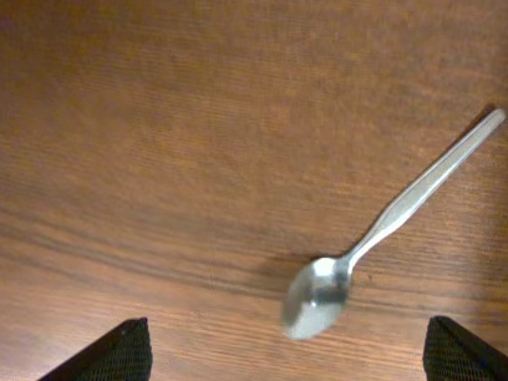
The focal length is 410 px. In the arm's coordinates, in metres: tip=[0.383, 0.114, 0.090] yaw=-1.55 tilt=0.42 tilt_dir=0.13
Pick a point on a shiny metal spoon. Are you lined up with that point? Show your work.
Shiny metal spoon: at (315, 300)
Where the gripper would land: (298, 259)
Offset right in the picture ~ 0.009 m
Offset up in the picture ~ -0.020 m
Picture right, in the arm's axes = (cos(yaw), sin(yaw)) = (cos(-1.55), sin(-1.55)) = (0.021, -1.000)
Picture up, in the arm's axes = (-sin(yaw), cos(yaw)) = (1.000, 0.021)
Move = offset right * picture right + offset up * picture up = 0.009 * (0.021, -1.000) + (-0.020) * (1.000, 0.021) = (-0.020, -0.009) m
Target = tip + move = (0.383, 0.114) + (-0.020, -0.009) = (0.363, 0.105) m
Length of the move = sqrt((-0.020)**2 + (-0.009)**2) = 0.022 m
Lined up (within 0.02 m)? 0.022 >= 0.02, so no
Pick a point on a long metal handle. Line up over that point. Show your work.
Long metal handle: at (406, 203)
Where the gripper would land: (298, 259)
Offset right in the picture ~ 0.052 m
Offset up in the picture ~ 0.027 m
Picture right, in the arm's axes = (cos(yaw), sin(yaw)) = (cos(-1.55), sin(-1.55)) = (0.021, -1.000)
Picture up, in the arm's axes = (-sin(yaw), cos(yaw)) = (1.000, 0.021)
Move = offset right * picture right + offset up * picture up = 0.052 * (0.021, -1.000) + 0.027 * (1.000, 0.021) = (0.028, -0.051) m
Target = tip + move = (0.383, 0.114) + (0.028, -0.051) = (0.411, 0.063) m
Length of the move = sqrt(0.028**2 + (-0.051)**2) = 0.058 m
Already lined up (within 0.02 m)? 0.058 >= 0.02, so no
